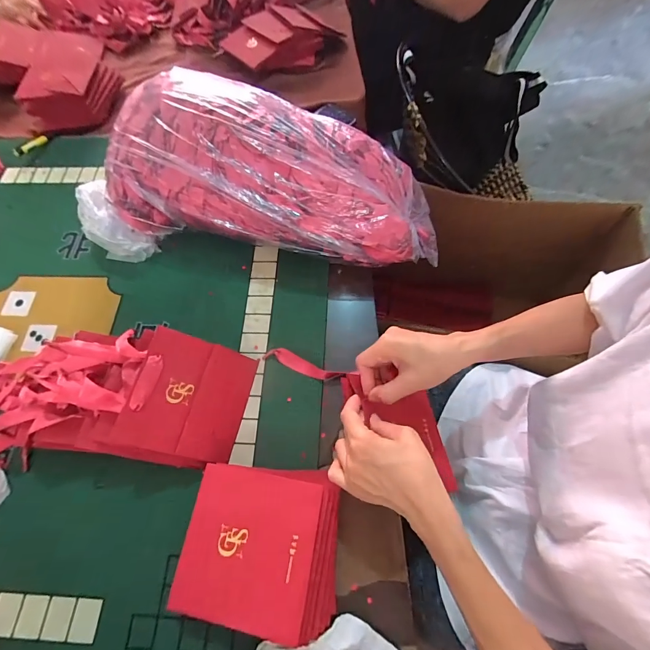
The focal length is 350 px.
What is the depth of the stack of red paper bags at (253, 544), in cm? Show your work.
Edges: (260, 468), (260, 639)
True span ≈ 19.1 cm
Apparent span = 639 - 468 = 171 px
Distance from the camera = focal length * true span / apparent span = 350 * 19.1 / 171 = 39.1 cm
